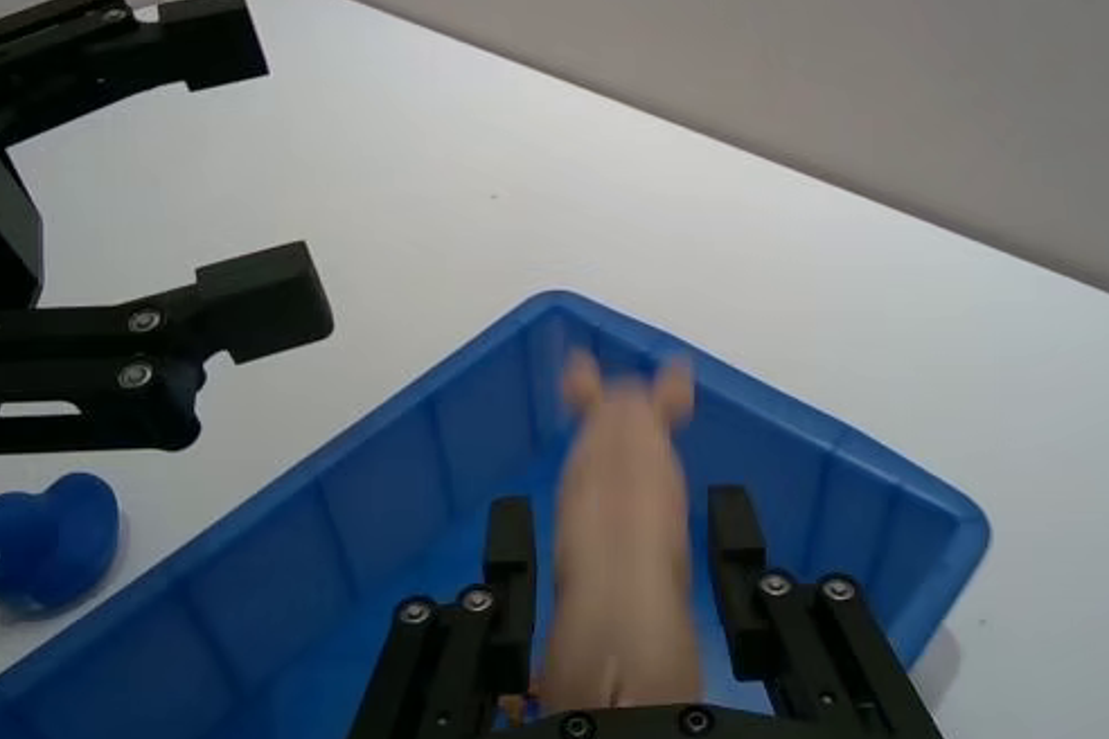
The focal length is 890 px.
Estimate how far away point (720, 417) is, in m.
0.31
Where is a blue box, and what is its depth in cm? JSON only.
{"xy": [190, 706], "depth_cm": 26.8}
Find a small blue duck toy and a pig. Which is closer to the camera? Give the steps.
Small blue duck toy: at (37, 548), depth ≈ 30.4 cm
Pig: at (623, 650), depth ≈ 14.5 cm
Comparison: 14.5 < 30.4
Closer to the camera: pig
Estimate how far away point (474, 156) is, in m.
0.56
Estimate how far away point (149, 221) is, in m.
0.51
